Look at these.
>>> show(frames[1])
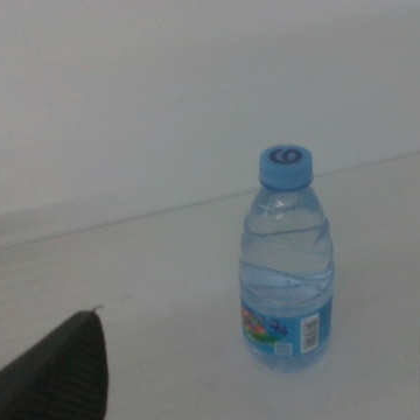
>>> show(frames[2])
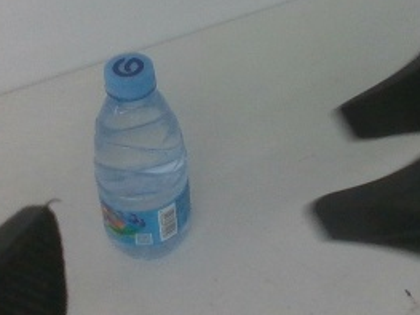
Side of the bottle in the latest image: left.
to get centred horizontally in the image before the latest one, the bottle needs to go left.
